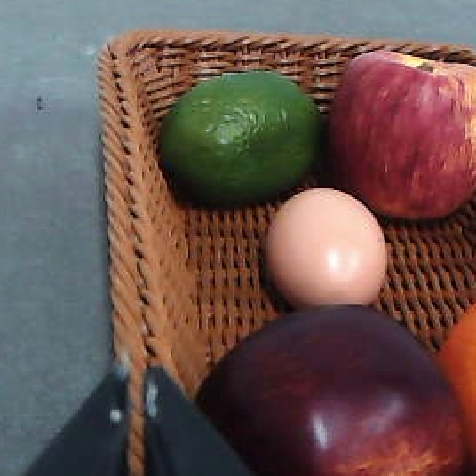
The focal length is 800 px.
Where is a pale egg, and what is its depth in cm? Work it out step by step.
Position in the image: (329, 247)
Edges: (263, 250), (385, 244)
Apparent size = sqrt((385 - 263)^2 + (250 - 244)^2) = 122 px
Physical size: about 4.4 cm
Distance from the camera = focal length * physical size / apparent size = 800 * 4.4 / 122 = 28.9 cm
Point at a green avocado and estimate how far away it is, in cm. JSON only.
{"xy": [240, 139], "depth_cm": 33.7}
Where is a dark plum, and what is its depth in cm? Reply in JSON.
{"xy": [338, 420], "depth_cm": 19.3}
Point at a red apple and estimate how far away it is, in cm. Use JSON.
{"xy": [414, 130], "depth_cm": 33.0}
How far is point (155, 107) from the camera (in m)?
0.40
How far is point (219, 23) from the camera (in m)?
0.61
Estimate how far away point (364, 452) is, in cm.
19.1
